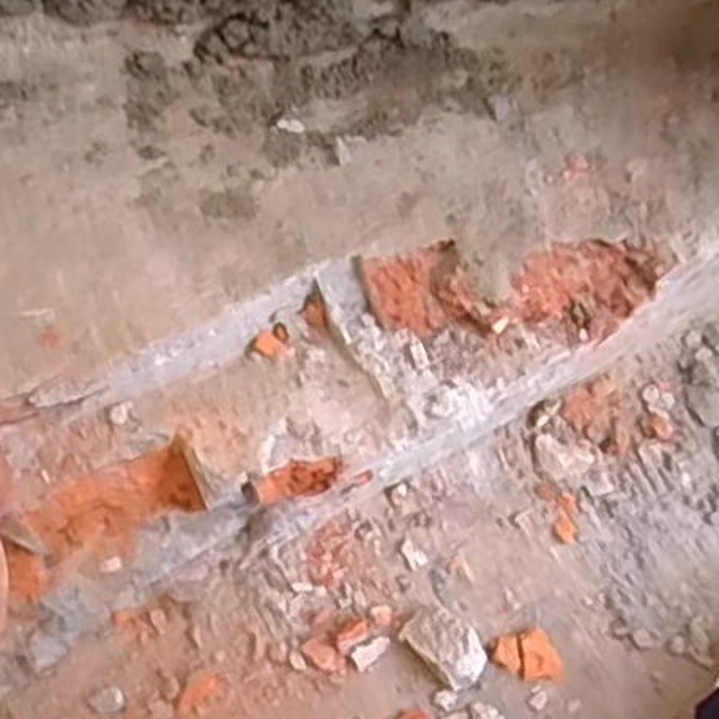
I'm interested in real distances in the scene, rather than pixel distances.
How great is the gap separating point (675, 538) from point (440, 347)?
218mm

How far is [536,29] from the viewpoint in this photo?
0.62m

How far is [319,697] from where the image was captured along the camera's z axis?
1.924 ft

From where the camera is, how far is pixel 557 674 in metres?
0.59

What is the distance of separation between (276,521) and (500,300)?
0.20m

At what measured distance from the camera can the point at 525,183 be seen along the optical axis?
0.58 meters

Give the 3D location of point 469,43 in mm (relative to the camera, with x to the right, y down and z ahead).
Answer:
(72, -208, 618)

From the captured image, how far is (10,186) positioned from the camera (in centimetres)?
57.0

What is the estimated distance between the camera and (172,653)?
59.5cm

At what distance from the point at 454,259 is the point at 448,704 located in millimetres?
273

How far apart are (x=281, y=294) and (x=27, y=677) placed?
0.29 m

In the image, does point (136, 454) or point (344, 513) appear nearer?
point (136, 454)

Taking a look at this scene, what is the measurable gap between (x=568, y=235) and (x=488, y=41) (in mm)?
151

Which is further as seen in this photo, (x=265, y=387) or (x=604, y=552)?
(x=604, y=552)

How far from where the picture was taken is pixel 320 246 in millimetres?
557

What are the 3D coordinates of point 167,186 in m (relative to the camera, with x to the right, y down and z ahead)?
(-0.117, -0.105, 0.572)

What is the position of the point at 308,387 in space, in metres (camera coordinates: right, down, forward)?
(-0.031, 0.017, 0.565)

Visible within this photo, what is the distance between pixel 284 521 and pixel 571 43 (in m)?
0.37

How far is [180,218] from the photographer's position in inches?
22.24

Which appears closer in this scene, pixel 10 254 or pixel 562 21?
pixel 10 254

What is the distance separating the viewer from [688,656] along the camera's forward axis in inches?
23.62
